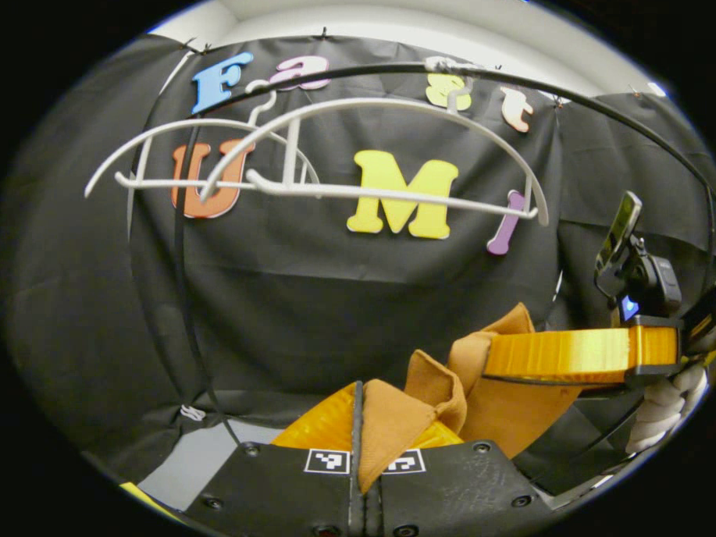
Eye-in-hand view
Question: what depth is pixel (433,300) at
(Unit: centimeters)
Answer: around 78.3 centimeters

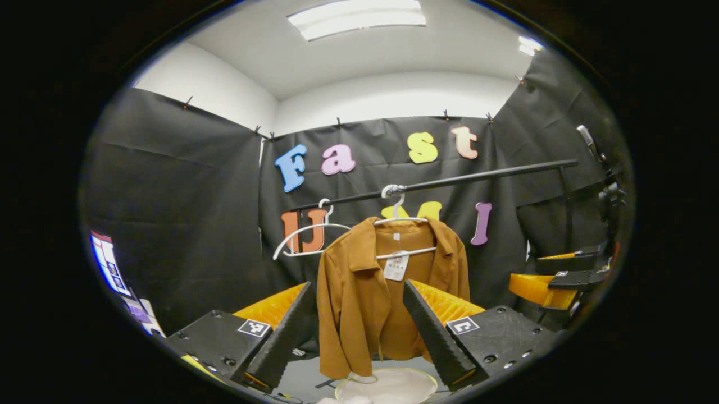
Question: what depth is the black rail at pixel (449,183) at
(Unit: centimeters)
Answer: around 32.8 centimeters

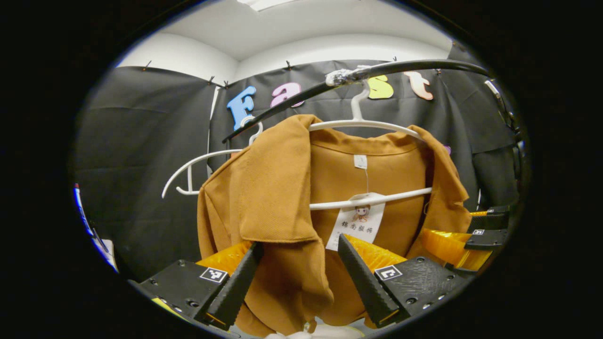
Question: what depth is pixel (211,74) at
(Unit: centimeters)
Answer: around 117.2 centimeters

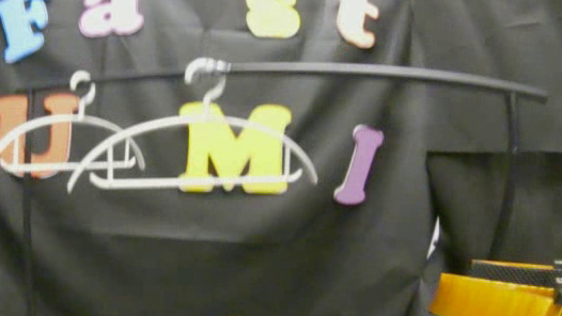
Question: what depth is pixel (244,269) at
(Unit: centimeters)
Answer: around 97.5 centimeters

